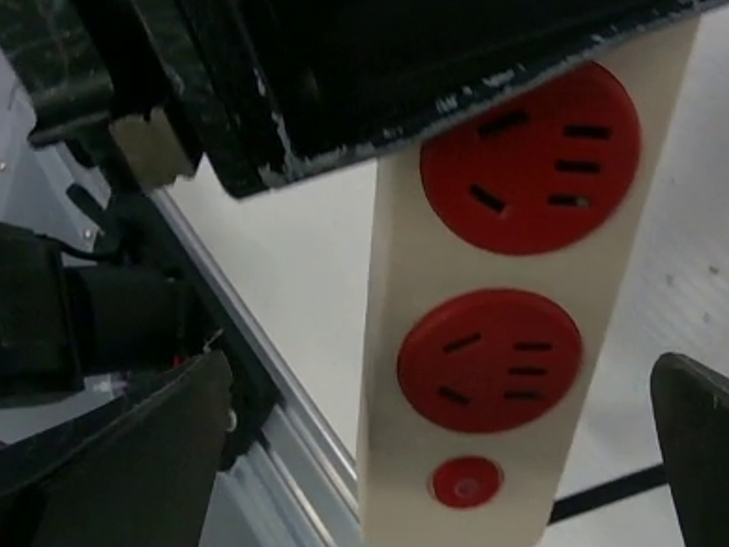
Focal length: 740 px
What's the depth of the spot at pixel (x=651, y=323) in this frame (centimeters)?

25.1

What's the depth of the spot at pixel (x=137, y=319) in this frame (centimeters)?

41.7

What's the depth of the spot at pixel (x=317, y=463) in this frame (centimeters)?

38.3

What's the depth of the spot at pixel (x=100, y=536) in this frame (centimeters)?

9.8

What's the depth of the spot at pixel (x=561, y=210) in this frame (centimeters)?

12.4

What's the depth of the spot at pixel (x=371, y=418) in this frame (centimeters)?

15.3

